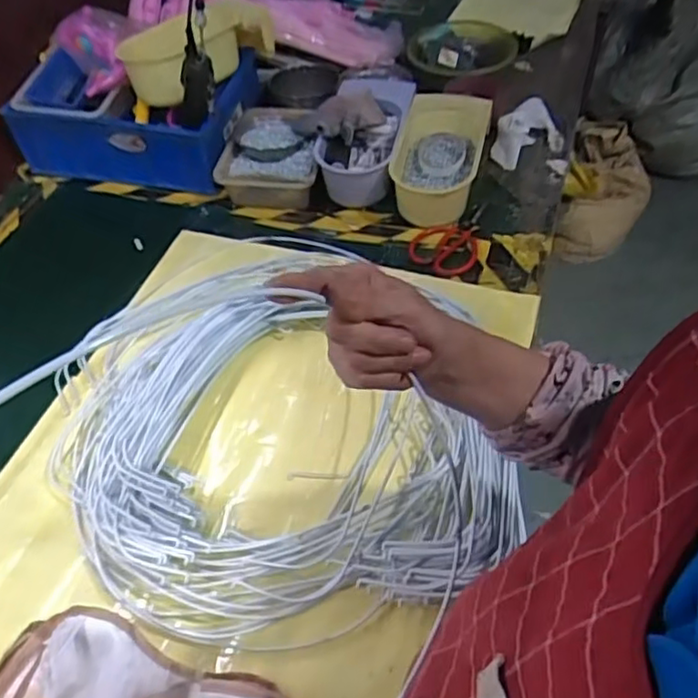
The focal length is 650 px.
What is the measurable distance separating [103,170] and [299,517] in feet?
2.615

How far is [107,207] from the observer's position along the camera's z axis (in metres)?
1.234

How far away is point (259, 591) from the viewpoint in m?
0.679

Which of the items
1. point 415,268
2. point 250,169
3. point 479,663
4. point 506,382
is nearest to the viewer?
point 479,663

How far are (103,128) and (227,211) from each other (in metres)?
0.270

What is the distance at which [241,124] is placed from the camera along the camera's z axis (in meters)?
1.193

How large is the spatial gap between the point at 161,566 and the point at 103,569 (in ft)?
0.310

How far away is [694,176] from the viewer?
6.724ft

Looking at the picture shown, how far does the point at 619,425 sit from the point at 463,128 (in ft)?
2.950

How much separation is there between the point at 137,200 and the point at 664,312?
58.45 inches

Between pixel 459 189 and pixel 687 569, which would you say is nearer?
pixel 687 569

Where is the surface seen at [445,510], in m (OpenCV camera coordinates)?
(0.108, 0.182, 0.734)

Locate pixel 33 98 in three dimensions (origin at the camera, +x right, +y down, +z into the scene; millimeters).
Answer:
(-566, -449, 1172)

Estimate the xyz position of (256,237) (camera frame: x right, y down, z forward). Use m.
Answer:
(-0.155, -0.187, 1.092)

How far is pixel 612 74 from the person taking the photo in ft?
6.183

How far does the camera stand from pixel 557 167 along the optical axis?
1.144 m

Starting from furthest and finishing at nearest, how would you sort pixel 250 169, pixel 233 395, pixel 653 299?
pixel 653 299, pixel 250 169, pixel 233 395

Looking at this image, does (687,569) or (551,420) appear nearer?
(687,569)

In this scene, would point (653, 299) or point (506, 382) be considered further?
point (653, 299)

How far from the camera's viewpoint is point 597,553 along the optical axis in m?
0.295

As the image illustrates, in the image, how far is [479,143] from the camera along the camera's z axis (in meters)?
1.102

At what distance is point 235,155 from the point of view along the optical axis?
45.26 inches

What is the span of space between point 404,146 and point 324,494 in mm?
645
